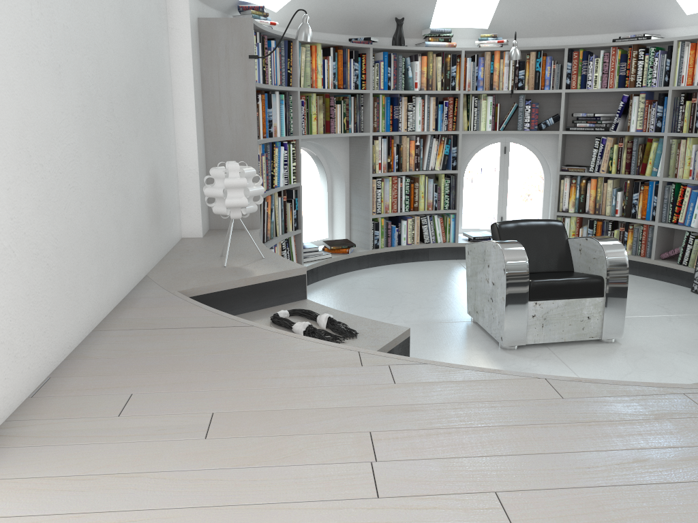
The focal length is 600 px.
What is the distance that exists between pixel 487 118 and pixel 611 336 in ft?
8.94

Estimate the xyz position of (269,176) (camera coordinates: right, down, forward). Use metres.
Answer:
(-0.59, -0.49, 4.47)

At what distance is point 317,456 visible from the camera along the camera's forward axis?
138cm

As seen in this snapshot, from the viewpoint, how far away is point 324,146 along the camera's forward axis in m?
5.67

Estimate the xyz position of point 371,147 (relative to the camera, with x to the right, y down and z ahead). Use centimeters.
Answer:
(21, -89, 557)

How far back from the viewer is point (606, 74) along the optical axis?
17.7 ft

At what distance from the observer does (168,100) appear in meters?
3.50

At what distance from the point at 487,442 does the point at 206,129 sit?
3.07m

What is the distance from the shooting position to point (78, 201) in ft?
6.84

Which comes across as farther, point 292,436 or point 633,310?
point 633,310

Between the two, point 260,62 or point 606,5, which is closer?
point 260,62

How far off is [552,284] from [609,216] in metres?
2.21

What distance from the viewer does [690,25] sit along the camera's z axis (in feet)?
16.9

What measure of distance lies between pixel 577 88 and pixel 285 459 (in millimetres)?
5139

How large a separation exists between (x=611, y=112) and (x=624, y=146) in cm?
43

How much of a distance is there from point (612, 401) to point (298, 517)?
0.94 m

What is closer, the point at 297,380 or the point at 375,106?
the point at 297,380

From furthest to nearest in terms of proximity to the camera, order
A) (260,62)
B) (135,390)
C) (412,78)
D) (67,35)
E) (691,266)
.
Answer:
(412,78) → (691,266) → (260,62) → (67,35) → (135,390)

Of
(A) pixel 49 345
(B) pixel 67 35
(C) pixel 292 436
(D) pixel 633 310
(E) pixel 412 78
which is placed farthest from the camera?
(E) pixel 412 78

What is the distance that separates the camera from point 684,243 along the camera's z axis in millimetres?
5105

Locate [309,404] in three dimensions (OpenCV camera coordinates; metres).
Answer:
(-0.11, 0.44, 1.63)

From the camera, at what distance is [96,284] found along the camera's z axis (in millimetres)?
2250

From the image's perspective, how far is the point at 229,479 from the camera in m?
1.30
